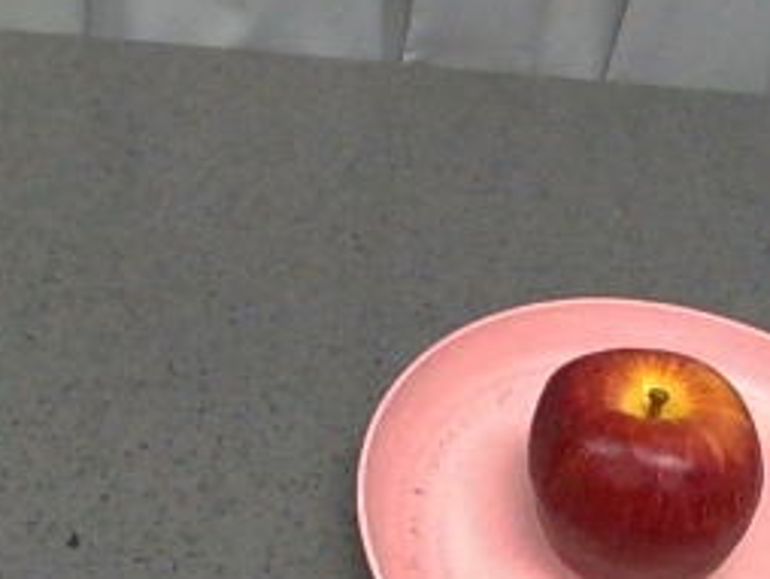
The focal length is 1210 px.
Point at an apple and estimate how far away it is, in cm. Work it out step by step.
Pixel: (644, 453)
Edge pixels: (528, 475), (762, 475)
Size in the image = 762 − 528 = 234 px
Real size ≈ 7.5 cm
Distance from the camera = focal length × real size / size in the image = 1210 × 7.5 / 234 = 38.8 cm
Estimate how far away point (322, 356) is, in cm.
52.4
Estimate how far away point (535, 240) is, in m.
0.61
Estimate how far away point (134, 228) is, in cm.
59.3
